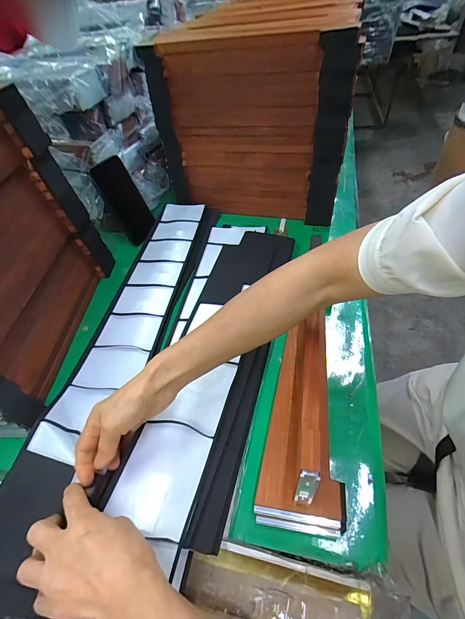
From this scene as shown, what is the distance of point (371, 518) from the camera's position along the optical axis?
0.294 m

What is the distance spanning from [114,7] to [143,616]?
3.759 ft

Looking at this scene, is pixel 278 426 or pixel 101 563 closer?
pixel 101 563

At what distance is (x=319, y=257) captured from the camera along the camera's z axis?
28.2cm

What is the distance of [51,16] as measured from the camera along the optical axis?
1.034m

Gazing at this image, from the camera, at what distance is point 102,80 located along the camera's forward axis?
1.769 ft

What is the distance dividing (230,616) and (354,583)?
110 mm

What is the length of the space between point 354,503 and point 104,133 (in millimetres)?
695

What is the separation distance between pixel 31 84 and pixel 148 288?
392 millimetres

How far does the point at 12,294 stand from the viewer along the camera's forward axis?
39.1 cm

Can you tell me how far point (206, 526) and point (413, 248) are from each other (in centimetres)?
30.0

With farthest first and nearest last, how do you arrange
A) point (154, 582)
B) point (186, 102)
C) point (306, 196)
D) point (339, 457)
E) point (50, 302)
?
point (306, 196) → point (186, 102) → point (50, 302) → point (339, 457) → point (154, 582)

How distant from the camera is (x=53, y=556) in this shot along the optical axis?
24.0 cm

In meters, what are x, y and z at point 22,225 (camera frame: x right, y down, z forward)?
(-0.288, -0.115, 0.412)

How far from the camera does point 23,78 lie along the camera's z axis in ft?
1.673

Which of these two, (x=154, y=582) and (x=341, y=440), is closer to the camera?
(x=154, y=582)

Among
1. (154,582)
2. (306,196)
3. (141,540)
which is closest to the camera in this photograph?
(154,582)

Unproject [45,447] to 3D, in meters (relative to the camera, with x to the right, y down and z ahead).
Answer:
(-0.206, 0.152, 0.331)

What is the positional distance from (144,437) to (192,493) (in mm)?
88

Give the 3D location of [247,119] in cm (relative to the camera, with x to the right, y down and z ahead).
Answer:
(2.7, -33.5, 52.7)

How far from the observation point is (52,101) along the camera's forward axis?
1.660ft

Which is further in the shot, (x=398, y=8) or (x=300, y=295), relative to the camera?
(x=398, y=8)

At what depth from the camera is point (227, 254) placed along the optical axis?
594 millimetres
